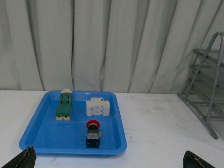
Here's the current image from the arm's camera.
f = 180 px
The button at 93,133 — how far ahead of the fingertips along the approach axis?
30.2 cm

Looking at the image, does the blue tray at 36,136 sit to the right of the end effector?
no

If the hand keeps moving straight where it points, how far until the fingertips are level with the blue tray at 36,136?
32.2 cm

